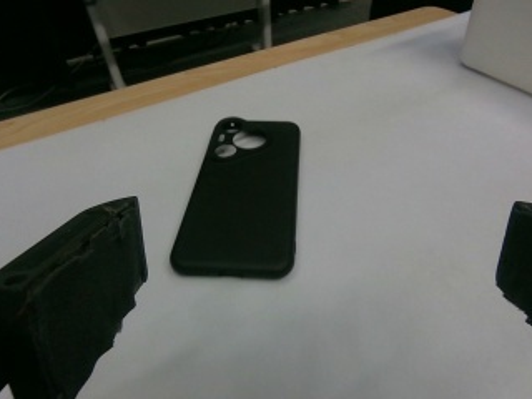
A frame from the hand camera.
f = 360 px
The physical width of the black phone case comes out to 8 cm.
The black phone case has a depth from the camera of 23 cm.
